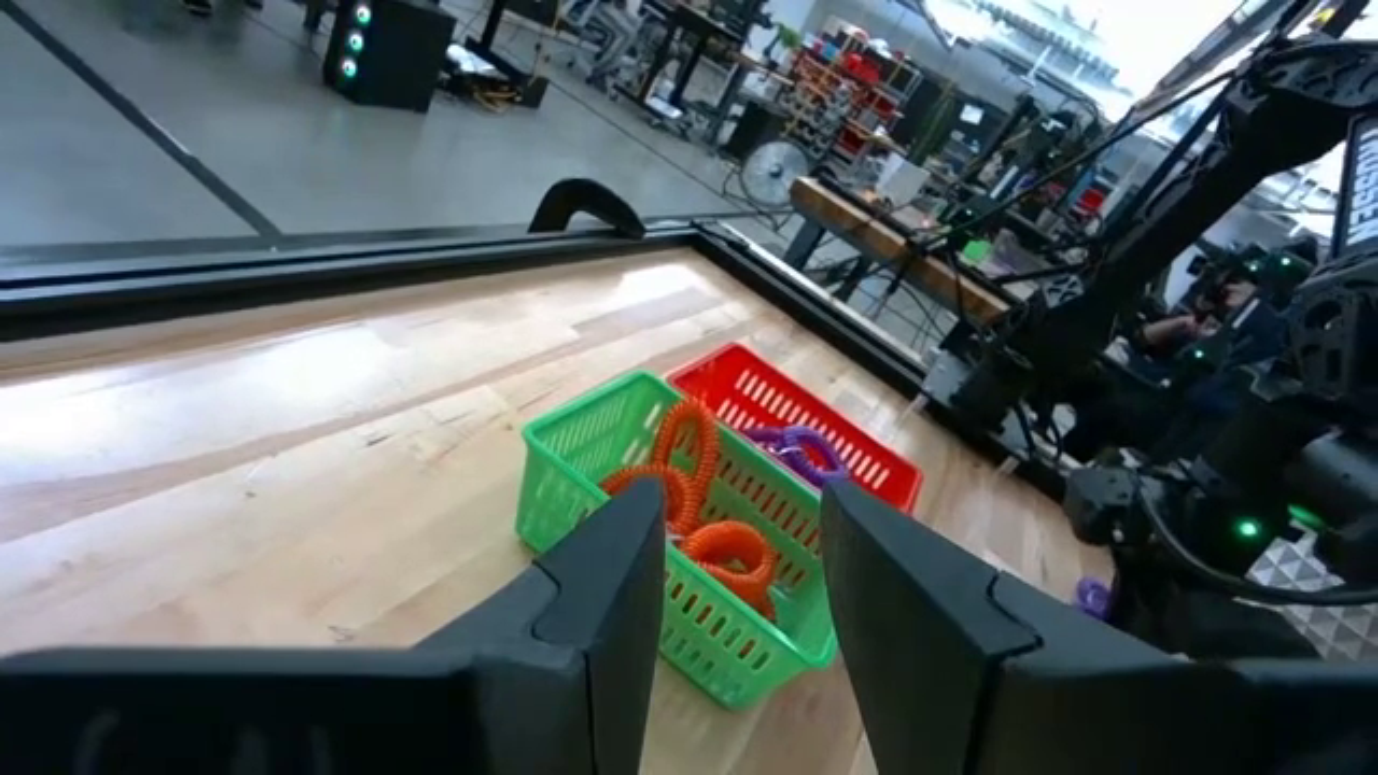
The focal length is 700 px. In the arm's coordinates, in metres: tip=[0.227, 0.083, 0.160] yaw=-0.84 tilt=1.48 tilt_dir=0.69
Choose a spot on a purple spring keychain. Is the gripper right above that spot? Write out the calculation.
Purple spring keychain: pixel (802, 440)
Spot straight below the gripper: below the picture
Offset right in the picture ≈ 0.110 m
Offset up in the picture ≈ 0.274 m
Picture right, in the arm's axes = (cos(yaw), sin(yaw)) = (cos(-0.84), sin(-0.84)) = (0.667, -0.745)
Picture up, in the arm's axes = (-sin(yaw), cos(yaw)) = (0.745, 0.667)
Move = offset right * picture right + offset up * picture up = 0.110 * (0.667, -0.745) + 0.274 * (0.745, 0.667) = (0.278, 0.101) m
Target = tip + move = (0.227, 0.083) + (0.278, 0.101) = (0.505, 0.184) m
Length of the move = sqrt(0.278^2 + 0.101^2) = 0.296 m
Lined up (within 0.02 m)? 0.296 >= 0.02, so no
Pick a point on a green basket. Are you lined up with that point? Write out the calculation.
Green basket: pixel (739, 655)
Spot straight below the gripper: below the picture
Offset right in the picture ≈ 0.071 m
Offset up in the picture ≈ 0.109 m
Picture right, in the arm's axes = (cos(yaw), sin(yaw)) = (cos(-0.84), sin(-0.84)) = (0.667, -0.745)
Picture up, in the arm's axes = (-sin(yaw), cos(yaw)) = (0.745, 0.667)
Move = offset right * picture right + offset up * picture up = 0.071 * (0.667, -0.745) + 0.109 * (0.745, 0.667) = (0.129, 0.020) m
Target = tip + move = (0.227, 0.083) + (0.129, 0.020) = (0.356, 0.103) m
Length of the move = sqrt(0.129^2 + 0.020^2) = 0.131 m
Lined up (within 0.02 m)? 0.131 >= 0.02, so no
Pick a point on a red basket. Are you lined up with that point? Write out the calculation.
Red basket: pixel (754, 397)
Spot straight below the gripper: below the picture
Offset right in the picture ≈ 0.086 m
Offset up in the picture ≈ 0.327 m
Picture right, in the arm's axes = (cos(yaw), sin(yaw)) = (cos(-0.84), sin(-0.84)) = (0.667, -0.745)
Picture up, in the arm's axes = (-sin(yaw), cos(yaw)) = (0.745, 0.667)
Move = offset right * picture right + offset up * picture up = 0.086 * (0.667, -0.745) + 0.327 * (0.745, 0.667) = (0.301, 0.154) m
Target = tip + move = (0.227, 0.083) + (0.301, 0.154) = (0.528, 0.237) m
Length of the move = sqrt(0.301^2 + 0.154^2) = 0.338 m
Lined up (within 0.02 m)? 0.338 >= 0.02, so no
